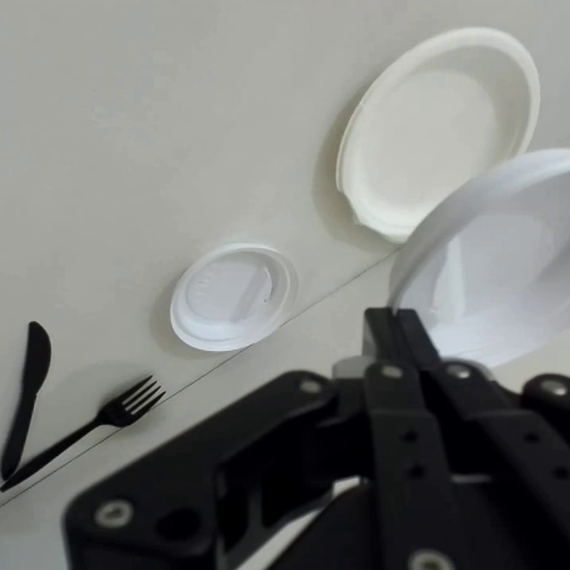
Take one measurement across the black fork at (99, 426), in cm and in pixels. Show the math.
Real size ≈ 14.8 cm
Opposite edges: (2, 490), (159, 387)
Size in pixels = √((159 − 2)² + (490 − 387)²) = 188 px
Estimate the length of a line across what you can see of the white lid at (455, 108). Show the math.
Real size ≈ 14.8 cm
Opposite edges: (343, 193), (529, 53)
Size in pixels = √((529 − 343)² + (193 − 53)²) = 233 px
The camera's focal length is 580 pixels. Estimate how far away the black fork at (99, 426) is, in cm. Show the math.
Depth = focal length × real size / size in pixels = 580 × 14.8 / 188 = 45.7 cm
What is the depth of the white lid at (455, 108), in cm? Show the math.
Depth = focal length × real size / size in pixels = 580 × 14.8 / 233 = 36.8 cm
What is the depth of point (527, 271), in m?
0.201
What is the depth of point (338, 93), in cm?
34.3
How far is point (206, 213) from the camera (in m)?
0.363
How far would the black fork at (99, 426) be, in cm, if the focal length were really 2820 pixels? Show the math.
Depth = focal length × real size / size in pixels = 2820 × 14.8 / 188 = 222.0 cm
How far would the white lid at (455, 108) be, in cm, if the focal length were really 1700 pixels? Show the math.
Depth = focal length × real size / size in pixels = 1700 × 14.8 / 233 = 108.0 cm
